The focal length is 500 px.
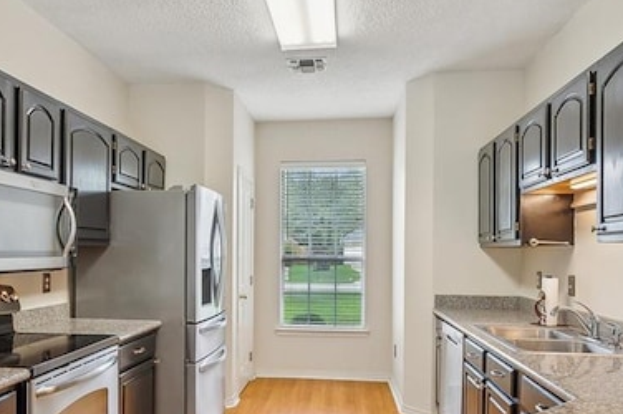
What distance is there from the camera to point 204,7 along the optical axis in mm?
2962

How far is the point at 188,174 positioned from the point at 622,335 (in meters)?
3.19

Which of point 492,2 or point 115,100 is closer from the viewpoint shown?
point 492,2

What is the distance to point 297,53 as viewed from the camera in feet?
11.8

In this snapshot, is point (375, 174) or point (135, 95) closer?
point (135, 95)

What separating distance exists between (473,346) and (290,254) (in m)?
2.77

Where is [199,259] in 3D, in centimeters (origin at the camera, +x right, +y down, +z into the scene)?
(-72, 34, 315)

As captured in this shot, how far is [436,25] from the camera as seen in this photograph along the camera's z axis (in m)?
3.27

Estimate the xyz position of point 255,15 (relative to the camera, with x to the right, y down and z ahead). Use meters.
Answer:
(-0.34, -1.13, 3.08)

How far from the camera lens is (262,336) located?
520 centimetres

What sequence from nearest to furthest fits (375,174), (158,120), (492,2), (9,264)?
(9,264) < (492,2) < (158,120) < (375,174)

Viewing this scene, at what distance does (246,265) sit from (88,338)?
96.2 inches

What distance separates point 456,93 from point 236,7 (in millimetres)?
1940

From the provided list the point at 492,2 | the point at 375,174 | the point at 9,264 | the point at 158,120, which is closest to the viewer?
the point at 9,264

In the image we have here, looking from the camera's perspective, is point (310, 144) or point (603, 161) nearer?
point (603, 161)

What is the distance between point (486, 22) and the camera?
3256 mm

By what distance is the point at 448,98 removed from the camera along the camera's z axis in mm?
4104

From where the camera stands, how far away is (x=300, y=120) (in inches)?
210

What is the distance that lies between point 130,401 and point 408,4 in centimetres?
274

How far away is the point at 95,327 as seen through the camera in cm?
281

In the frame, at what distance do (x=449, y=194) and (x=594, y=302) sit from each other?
143 cm

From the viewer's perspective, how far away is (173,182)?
4225 millimetres

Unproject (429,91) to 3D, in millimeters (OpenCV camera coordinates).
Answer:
(914, -890, 4141)
